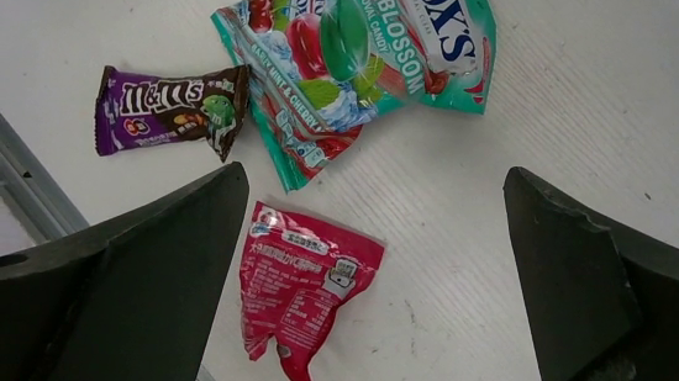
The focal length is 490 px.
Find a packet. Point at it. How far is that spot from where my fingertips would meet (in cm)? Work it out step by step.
Where the fingertips would meet: at (375, 178), depth ≈ 14.9 cm
Packet: at (305, 265), depth ≈ 31.6 cm
Forward = object depth − fingertip depth = 31.6 − 14.9 = 16.7 cm
Right of the fingertips ≈ -5.3 cm
Down from the fingertips ≈ 7.6 cm
Straight-line distance = √(forward² + right² + down²) = √(16.7² + (-5.3)² + 7.6²) = 19.1 cm
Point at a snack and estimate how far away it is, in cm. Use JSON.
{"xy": [143, 110], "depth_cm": 31.0}
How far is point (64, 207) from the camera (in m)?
0.359
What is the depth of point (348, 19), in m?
0.274
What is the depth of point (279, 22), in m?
0.291
